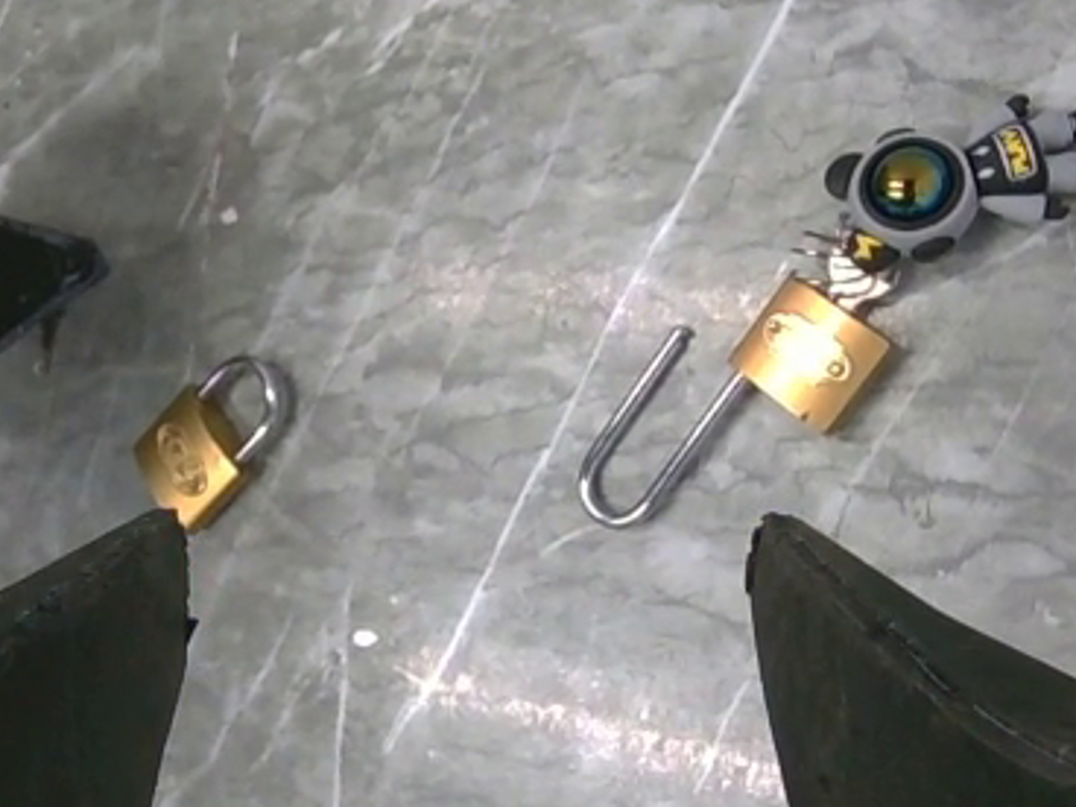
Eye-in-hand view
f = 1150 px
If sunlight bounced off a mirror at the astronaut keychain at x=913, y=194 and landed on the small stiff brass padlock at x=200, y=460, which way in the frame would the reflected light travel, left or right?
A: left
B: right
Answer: A
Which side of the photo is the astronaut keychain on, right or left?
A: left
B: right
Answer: B
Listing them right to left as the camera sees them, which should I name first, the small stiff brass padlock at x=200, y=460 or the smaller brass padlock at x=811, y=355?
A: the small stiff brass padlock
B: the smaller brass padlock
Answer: B
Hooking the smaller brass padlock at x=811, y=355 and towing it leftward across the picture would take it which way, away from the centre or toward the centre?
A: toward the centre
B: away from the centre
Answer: A
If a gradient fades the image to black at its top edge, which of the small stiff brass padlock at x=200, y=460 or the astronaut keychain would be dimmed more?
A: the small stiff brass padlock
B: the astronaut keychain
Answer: B
